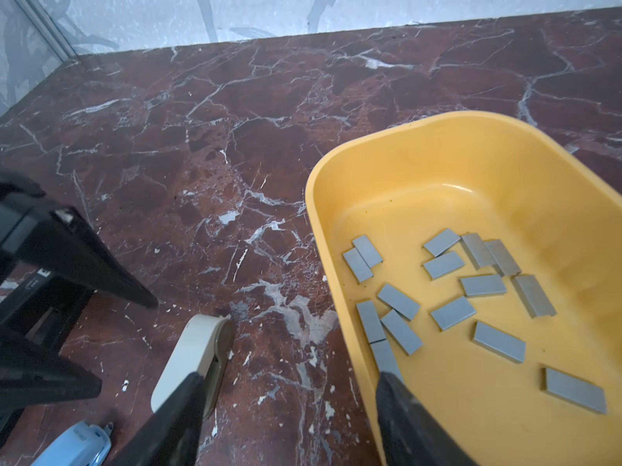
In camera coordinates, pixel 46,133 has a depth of 39.6 cm.
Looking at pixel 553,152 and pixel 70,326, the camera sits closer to pixel 553,152.
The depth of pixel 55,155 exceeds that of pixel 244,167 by 5.8 cm.
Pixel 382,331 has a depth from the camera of 18.8 cm.
